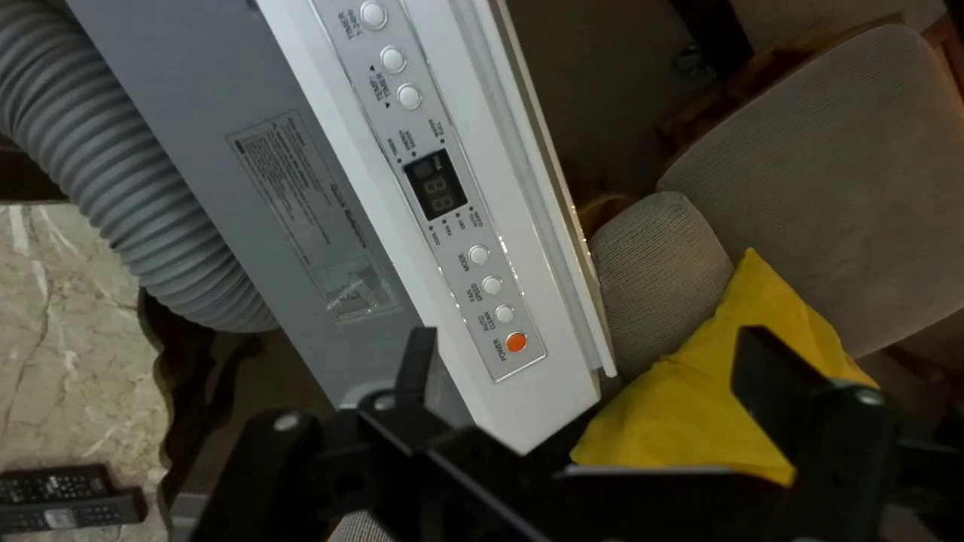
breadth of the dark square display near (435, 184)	3.0 centimeters
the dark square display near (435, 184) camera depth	35.7 centimeters
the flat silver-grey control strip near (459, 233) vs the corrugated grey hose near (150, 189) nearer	the flat silver-grey control strip
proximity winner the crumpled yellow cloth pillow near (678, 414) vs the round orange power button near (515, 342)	the round orange power button
